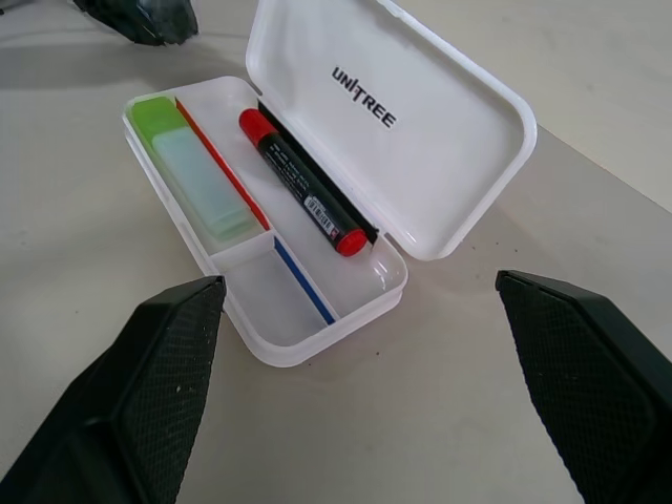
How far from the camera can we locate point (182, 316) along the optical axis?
0.075 meters

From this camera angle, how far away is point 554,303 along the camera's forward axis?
78 millimetres

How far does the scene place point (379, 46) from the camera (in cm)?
21.9

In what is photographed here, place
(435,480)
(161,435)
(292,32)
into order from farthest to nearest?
1. (292,32)
2. (435,480)
3. (161,435)

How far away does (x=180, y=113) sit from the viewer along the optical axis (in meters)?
0.273

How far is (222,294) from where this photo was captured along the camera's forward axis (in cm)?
10.1

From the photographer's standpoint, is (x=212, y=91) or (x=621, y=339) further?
(x=212, y=91)

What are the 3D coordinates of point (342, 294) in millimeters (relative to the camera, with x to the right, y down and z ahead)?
(6, 23, 219)

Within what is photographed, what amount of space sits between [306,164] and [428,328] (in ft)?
0.393

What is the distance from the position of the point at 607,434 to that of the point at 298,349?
136 millimetres

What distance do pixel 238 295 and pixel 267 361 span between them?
0.135 feet

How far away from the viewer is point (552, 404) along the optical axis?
0.253ft

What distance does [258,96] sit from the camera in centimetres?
30.8

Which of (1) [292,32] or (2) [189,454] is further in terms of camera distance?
(1) [292,32]

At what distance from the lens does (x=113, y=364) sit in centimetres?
6.1

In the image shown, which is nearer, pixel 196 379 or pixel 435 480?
pixel 196 379

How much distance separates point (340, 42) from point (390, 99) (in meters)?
0.053

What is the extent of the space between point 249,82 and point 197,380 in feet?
0.985

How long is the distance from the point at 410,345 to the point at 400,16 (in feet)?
0.525

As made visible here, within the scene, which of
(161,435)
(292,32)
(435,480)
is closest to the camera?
(161,435)

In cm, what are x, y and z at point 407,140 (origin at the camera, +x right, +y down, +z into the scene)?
(4.0, -5.8, 21.6)

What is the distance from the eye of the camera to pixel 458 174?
0.638 feet

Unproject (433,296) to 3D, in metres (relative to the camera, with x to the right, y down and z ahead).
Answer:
(0.054, 0.024, 0.221)
